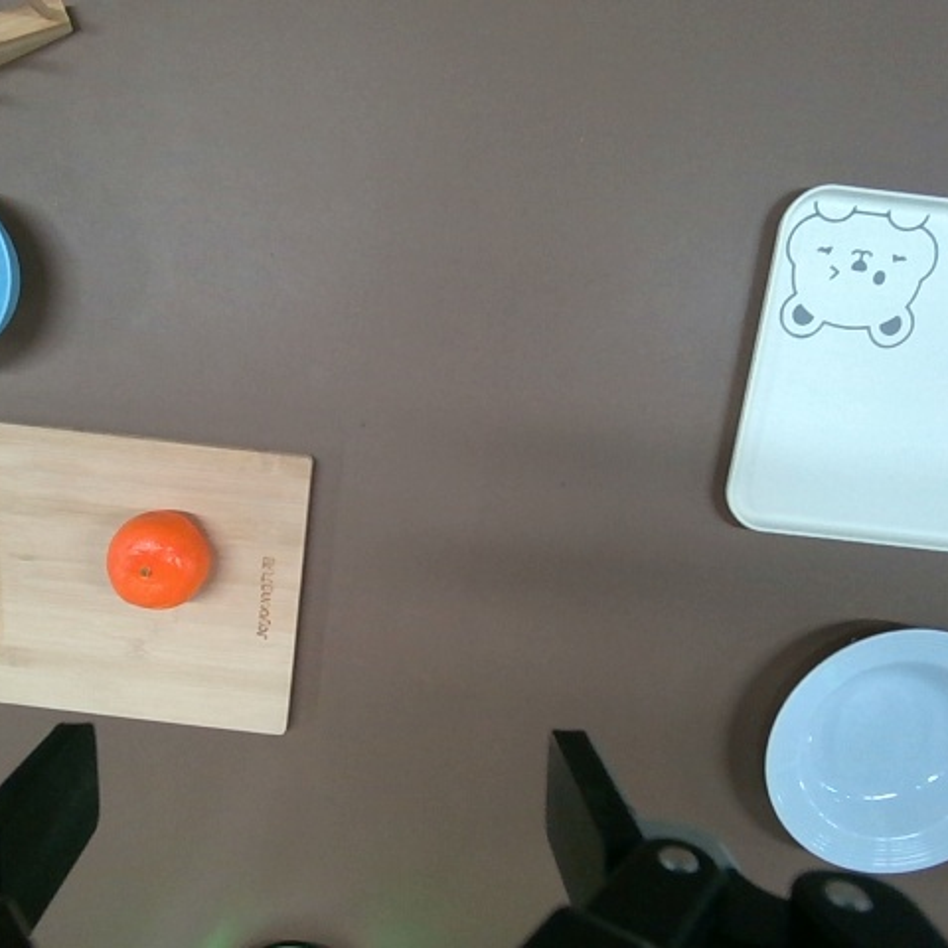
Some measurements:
1. What's the remaining forward stroke to the orange at pixel column 160, row 557? Measure in cm. Digits only.
39.5
2. How far across, left or right, is the orange at pixel column 160, row 557 from the jaws? Measure in cm.
left: 14.5
